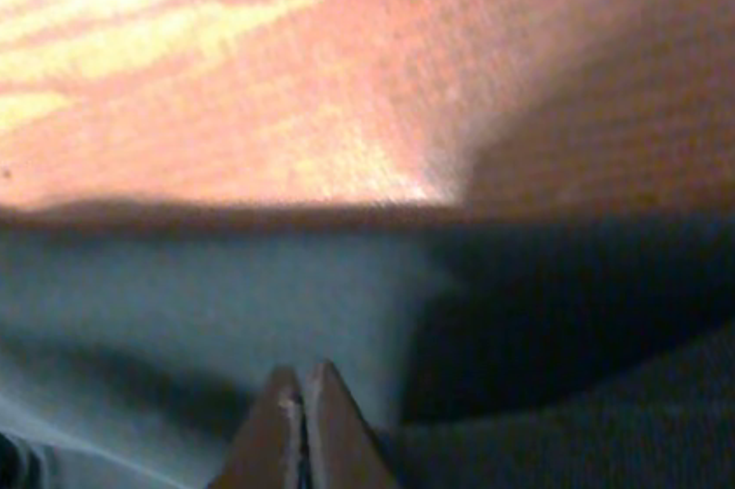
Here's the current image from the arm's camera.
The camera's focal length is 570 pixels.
Is the black fabric at pixel (582, 374) leftward or rightward of the gripper? Use a full sentence.
To center on the black fabric at pixel (582, 374), the arm must translate right.
how far forward along the approach axis is the black fabric at pixel (582, 374) relative to the finger tips
Report lengths in centimetres. Use a full sentence.
The fingertips would draw level with the black fabric at pixel (582, 374) after a forward move of 1.7 cm.
